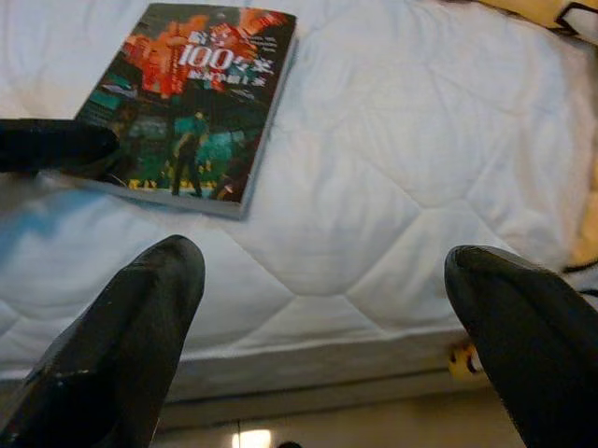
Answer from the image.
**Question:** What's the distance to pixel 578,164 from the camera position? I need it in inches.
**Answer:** 11.4

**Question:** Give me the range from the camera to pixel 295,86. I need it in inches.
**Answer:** 12.5

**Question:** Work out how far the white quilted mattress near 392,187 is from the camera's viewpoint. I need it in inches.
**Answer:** 11.1

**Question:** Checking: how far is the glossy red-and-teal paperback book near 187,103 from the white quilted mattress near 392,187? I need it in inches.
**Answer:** 6.7

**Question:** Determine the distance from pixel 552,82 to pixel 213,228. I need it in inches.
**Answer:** 11.9

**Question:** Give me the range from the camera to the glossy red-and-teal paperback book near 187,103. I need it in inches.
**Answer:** 11.5

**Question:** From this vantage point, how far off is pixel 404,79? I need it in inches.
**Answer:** 12.8

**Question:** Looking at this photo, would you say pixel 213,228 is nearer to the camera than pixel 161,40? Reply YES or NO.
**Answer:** YES

